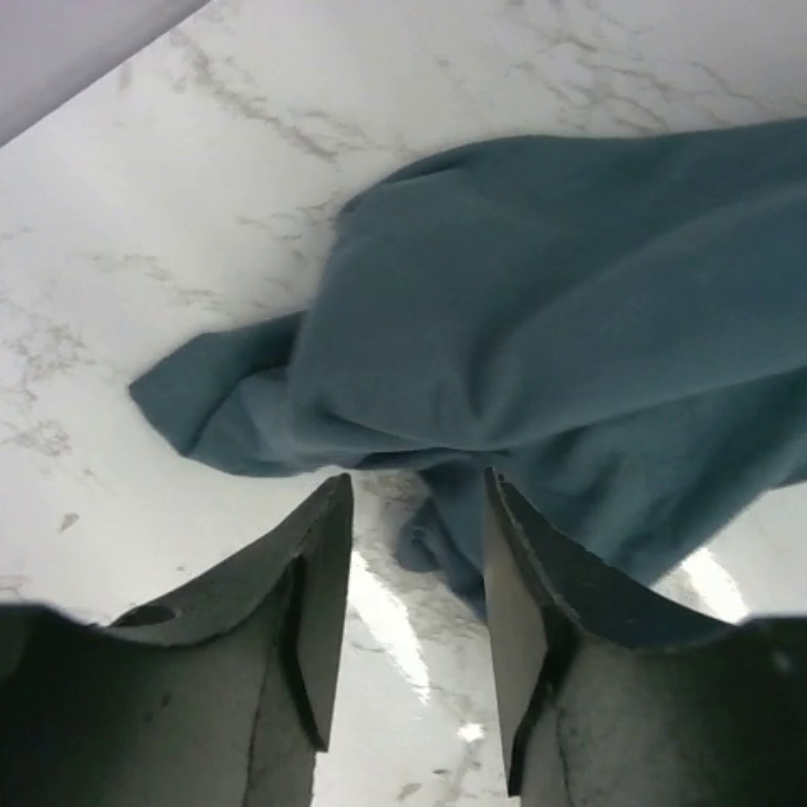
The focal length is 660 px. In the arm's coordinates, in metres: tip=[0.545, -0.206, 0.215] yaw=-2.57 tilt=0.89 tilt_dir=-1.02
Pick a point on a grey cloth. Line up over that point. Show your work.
Grey cloth: pixel (664, 328)
Spot straight below the gripper: (411, 452)
Error right in the image ≈ 0.090 m
Error up in the image ≈ 0.046 m
Image right, in the arm's axes = (cos(yaw), sin(yaw)) = (cos(-2.57), sin(-2.57)) = (-0.841, -0.541)
Image up, in the arm's axes = (-sin(yaw), cos(yaw)) = (0.541, -0.841)
Move = error right × image right + error up × image up = 0.090 × (-0.841, -0.541) + 0.046 × (0.541, -0.841) = (-0.051, -0.087) m
New position = tip + move = (0.545, -0.206) + (-0.051, -0.087) = (0.494, -0.293) m
Length of the move = √((-0.051)² + (-0.087)²) = 0.101 m
Lined up to begin with (within 0.02 m)? 0.101 ≥ 0.02, so no
